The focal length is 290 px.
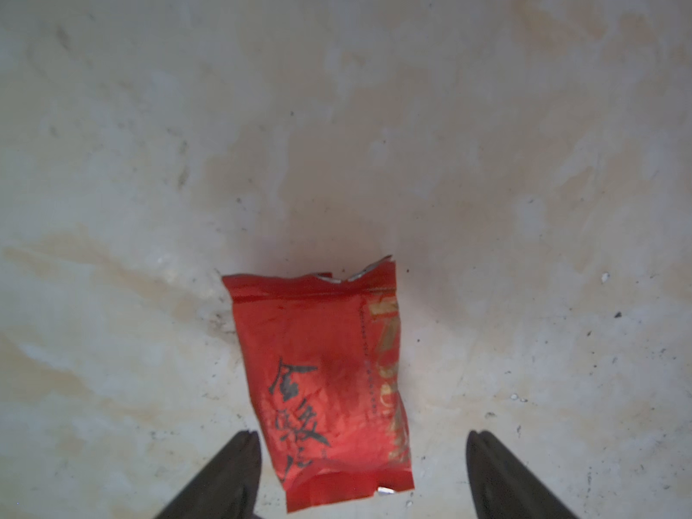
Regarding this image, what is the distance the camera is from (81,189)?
0.09m

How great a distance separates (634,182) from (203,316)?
0.17 m

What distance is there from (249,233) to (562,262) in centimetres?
12.2

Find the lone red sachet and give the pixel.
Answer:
(325, 382)

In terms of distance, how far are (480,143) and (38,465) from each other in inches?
8.26

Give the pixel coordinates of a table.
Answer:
[110,180]

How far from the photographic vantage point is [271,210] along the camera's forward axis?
0.328 feet

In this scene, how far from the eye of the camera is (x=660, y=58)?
0.317 feet

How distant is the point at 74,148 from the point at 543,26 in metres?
0.15

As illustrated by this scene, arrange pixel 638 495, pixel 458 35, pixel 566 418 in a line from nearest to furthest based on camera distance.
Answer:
1. pixel 458 35
2. pixel 566 418
3. pixel 638 495

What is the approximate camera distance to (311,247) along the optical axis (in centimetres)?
10.5

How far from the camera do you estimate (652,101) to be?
10.0cm

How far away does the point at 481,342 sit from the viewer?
123 millimetres

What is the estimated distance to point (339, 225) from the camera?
103mm

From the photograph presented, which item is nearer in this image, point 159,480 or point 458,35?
point 458,35

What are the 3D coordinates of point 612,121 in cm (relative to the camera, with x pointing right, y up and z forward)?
(9.4, 4.5, 10.1)

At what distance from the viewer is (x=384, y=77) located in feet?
0.30

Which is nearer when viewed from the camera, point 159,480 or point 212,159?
point 212,159

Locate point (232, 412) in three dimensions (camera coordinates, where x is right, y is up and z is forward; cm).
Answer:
(-4.8, -6.1, 12.2)
